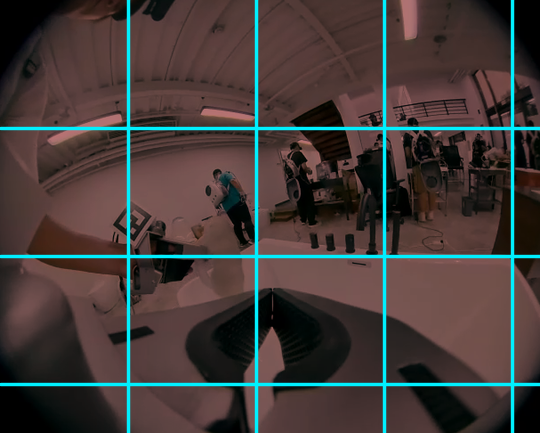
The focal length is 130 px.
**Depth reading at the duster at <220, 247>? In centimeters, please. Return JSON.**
{"answer_cm": 26}

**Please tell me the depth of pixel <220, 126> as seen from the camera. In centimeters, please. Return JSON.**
{"answer_cm": 284}

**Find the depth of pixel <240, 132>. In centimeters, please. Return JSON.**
{"answer_cm": 335}

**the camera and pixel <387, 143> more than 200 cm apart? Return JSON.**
{"answer": true}

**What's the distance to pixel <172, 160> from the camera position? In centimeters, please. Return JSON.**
{"answer_cm": 244}

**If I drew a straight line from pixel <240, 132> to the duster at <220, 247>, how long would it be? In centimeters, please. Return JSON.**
{"answer_cm": 397}

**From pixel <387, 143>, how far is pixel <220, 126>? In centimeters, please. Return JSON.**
{"answer_cm": 451}

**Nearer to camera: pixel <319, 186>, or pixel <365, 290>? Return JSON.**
{"answer": "pixel <365, 290>"}

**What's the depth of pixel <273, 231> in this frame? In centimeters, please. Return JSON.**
{"answer_cm": 313}

